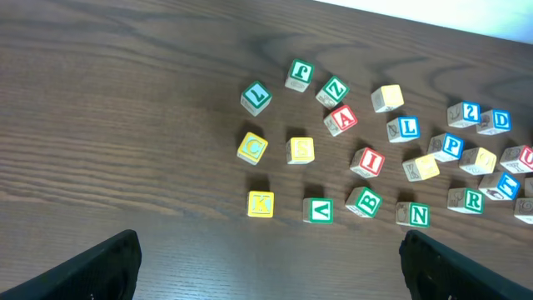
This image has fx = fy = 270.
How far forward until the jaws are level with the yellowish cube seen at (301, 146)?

Close to 24.7 centimeters.

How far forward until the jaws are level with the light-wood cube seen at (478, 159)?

Close to 27.2 centimeters.

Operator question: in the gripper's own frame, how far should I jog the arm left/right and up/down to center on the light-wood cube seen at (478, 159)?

The gripper should go 30.4 centimeters to the right and 11.0 centimeters down.

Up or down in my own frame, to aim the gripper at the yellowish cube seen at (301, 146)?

In the gripper's own frame, pointing straight at the yellowish cube seen at (301, 146) requires the gripper to move down.

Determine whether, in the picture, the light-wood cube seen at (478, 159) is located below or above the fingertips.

In the picture, the light-wood cube seen at (478, 159) is above the fingertips.

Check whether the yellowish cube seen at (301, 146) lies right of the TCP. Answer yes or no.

Yes.

